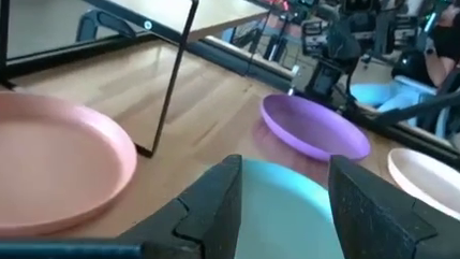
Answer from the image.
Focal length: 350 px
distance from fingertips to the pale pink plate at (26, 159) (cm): 30
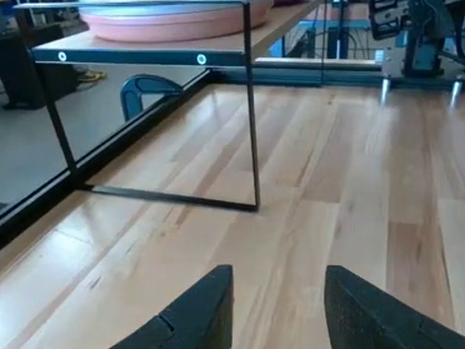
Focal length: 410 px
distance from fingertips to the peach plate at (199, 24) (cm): 25
